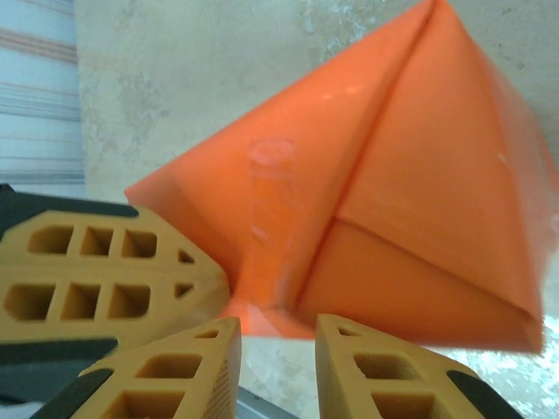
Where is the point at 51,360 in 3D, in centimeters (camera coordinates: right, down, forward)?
(-5.3, 3.6, 8.0)

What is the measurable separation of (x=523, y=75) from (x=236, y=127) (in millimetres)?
166

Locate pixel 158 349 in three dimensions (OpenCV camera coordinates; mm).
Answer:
(-25, 30, 73)

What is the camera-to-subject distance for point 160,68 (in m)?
0.42

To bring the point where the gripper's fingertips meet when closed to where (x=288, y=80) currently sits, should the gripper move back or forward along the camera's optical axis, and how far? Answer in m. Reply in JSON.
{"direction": "forward", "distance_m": 0.192}

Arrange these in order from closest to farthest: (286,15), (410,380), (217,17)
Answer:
(410,380)
(286,15)
(217,17)

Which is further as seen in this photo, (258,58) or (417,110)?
(258,58)

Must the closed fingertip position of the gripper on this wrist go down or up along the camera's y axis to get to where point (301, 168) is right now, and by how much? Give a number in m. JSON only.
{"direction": "up", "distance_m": 0.044}

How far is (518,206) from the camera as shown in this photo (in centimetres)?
6.8

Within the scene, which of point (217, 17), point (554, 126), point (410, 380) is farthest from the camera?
point (217, 17)

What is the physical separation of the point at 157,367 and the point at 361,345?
4.4cm

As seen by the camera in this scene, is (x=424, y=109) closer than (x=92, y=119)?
Yes

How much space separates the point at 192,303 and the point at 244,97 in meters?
0.26

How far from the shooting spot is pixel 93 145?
1.859ft

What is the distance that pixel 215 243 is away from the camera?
0.12 meters

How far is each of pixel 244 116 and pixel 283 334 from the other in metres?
0.07

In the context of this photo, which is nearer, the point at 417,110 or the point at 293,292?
the point at 417,110

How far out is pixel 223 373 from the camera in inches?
2.76

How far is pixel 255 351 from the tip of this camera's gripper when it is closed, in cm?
26.5

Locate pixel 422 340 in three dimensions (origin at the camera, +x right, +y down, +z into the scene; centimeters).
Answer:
(3.4, 3.1, 8.0)

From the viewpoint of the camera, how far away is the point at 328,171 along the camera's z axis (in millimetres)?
85

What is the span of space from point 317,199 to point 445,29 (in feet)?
0.15

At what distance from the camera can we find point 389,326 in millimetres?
83

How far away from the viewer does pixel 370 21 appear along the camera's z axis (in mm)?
235

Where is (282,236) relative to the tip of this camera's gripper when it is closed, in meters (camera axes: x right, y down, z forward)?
(0.001, -0.026, 0.004)

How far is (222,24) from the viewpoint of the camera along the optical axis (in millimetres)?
336
